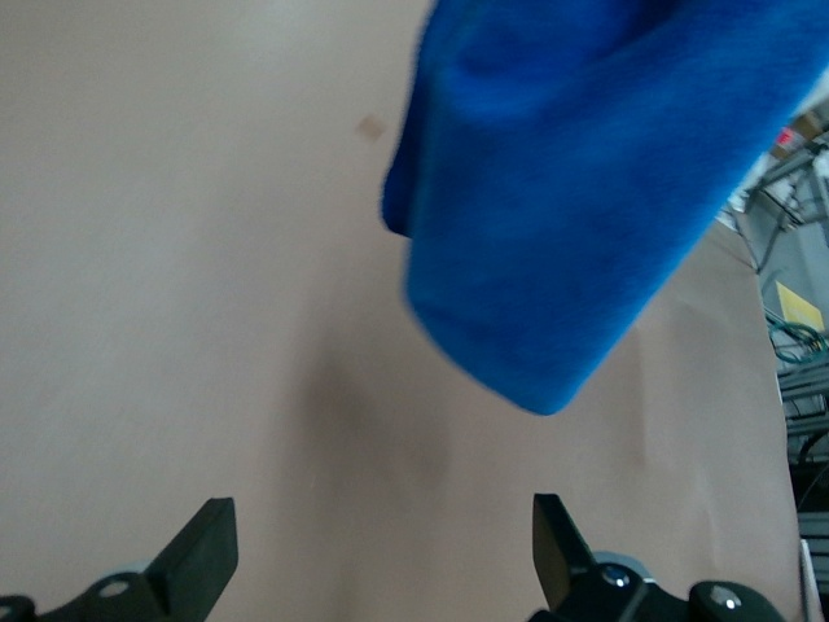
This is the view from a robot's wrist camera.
1. Give me the range from the camera to the towel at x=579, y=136. In metres, please. Leave out the unit.
0.189
2. Before grasping the towel, what lateral and vertical alignment move is needed in metres?
0.071 to the right, 0.128 up
